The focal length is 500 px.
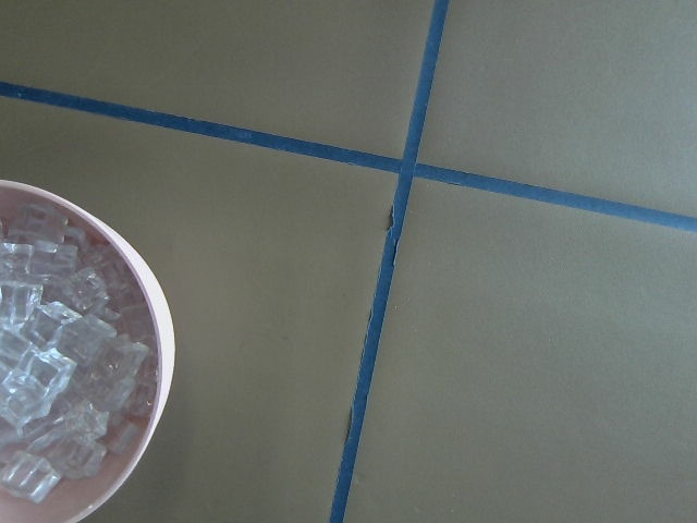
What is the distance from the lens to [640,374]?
370 millimetres

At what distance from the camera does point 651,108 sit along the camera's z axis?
0.367 meters

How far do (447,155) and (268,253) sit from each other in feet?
0.489

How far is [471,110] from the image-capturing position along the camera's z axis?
0.367 m

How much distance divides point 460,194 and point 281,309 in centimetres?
15.6

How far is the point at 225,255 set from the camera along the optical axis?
1.213ft

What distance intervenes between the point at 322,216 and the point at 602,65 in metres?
0.232

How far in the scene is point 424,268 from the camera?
0.369 m

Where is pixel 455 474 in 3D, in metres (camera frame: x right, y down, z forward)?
(0.078, 0.158, 0.371)

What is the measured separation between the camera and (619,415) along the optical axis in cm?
37.0

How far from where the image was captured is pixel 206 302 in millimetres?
370

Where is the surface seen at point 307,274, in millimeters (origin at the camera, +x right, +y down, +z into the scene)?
(-31, 10, 370)

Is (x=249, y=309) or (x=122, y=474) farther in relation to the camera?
(x=249, y=309)

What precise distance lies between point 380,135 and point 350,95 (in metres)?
0.037

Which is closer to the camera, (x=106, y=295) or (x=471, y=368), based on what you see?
(x=106, y=295)

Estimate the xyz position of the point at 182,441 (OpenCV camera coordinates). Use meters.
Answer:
(-0.124, 0.134, 0.372)

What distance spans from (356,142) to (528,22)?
6.00 inches

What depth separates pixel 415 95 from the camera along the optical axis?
36.7cm

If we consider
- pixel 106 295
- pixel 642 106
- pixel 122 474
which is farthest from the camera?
pixel 642 106

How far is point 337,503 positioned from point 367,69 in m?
0.320

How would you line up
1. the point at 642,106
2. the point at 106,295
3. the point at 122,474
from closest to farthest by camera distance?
the point at 122,474
the point at 106,295
the point at 642,106

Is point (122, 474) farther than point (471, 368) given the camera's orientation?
No

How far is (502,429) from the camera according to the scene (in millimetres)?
371
